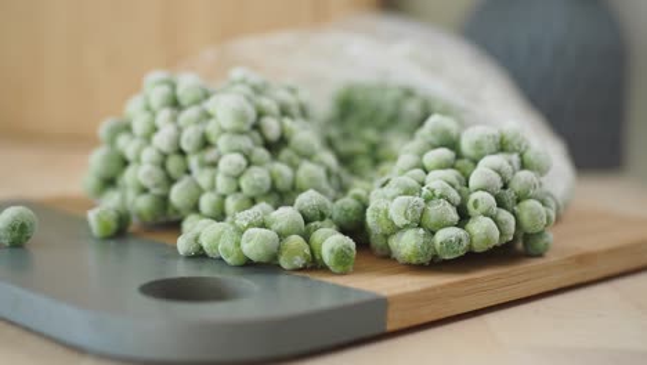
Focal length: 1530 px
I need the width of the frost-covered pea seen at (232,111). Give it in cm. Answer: Somewhere near 0.8 centimeters.
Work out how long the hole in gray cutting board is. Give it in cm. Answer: 2.1 centimeters or so.
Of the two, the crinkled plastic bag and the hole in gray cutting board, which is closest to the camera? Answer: Going with the hole in gray cutting board.
